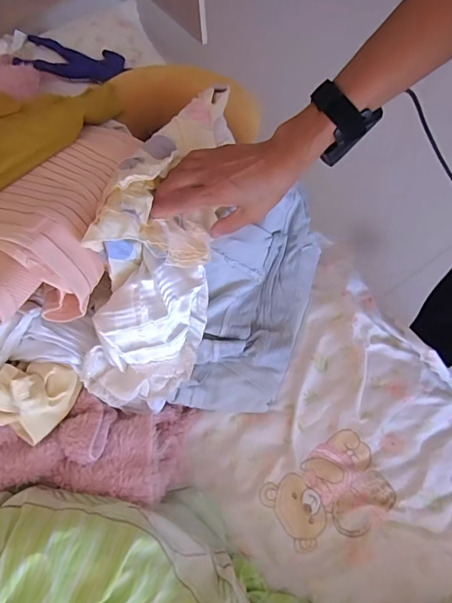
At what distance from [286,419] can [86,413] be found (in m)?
0.24

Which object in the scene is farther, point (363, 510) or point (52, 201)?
point (363, 510)

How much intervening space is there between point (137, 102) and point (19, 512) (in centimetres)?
49.5

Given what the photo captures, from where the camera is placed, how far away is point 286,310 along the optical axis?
0.57 metres

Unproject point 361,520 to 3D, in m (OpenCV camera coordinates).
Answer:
(0.157, 0.254, 0.533)

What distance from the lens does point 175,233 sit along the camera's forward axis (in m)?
0.48

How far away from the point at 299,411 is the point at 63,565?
0.30m

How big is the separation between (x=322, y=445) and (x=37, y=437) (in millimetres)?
325

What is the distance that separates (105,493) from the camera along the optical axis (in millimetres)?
459

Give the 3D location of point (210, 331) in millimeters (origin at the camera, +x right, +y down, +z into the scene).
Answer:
(-20, 35, 535)

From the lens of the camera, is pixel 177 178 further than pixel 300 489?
No

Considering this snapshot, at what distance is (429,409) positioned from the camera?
552 millimetres

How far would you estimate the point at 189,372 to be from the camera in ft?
1.68

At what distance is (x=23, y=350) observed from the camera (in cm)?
47.5

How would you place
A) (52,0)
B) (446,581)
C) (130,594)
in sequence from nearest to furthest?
(130,594)
(446,581)
(52,0)

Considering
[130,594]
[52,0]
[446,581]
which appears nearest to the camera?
[130,594]

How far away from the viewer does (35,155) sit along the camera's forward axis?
1.565 ft

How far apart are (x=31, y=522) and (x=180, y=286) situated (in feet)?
0.86

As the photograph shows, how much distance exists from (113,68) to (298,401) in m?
0.57

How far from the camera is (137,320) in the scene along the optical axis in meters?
0.46

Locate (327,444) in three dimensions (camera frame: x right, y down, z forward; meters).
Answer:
(0.122, 0.172, 0.550)

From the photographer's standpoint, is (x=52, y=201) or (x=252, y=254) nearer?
(x=52, y=201)

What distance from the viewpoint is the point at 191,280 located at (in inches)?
19.20
